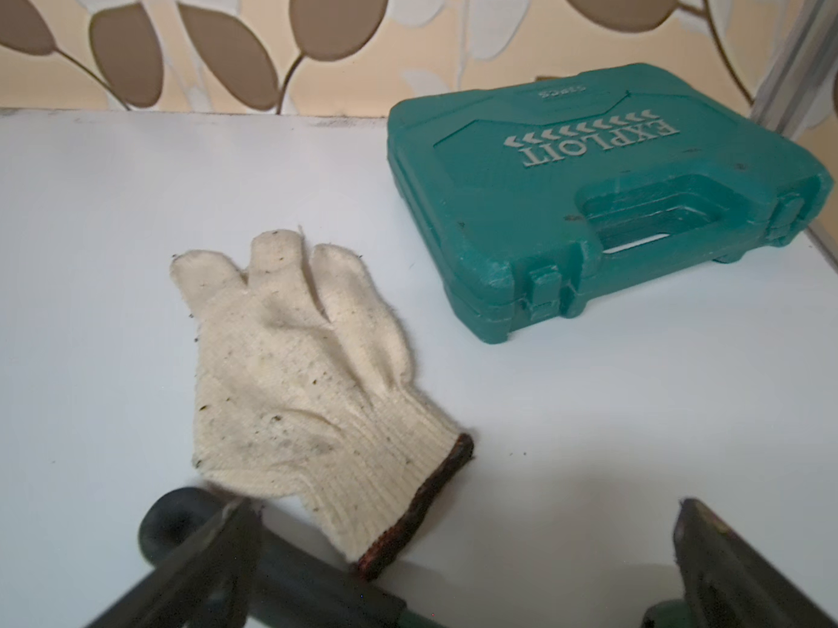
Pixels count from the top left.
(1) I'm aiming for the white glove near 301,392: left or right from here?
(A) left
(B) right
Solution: (A)
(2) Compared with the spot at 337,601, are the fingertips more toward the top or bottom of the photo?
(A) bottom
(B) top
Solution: (B)
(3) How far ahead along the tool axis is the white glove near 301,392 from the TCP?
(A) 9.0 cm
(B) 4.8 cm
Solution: (A)
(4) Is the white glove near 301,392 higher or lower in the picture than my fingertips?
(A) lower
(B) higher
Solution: (B)
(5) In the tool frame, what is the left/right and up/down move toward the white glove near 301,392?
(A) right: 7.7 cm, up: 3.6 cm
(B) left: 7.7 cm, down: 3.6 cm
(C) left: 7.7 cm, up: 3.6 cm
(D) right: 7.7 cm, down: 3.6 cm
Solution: (B)
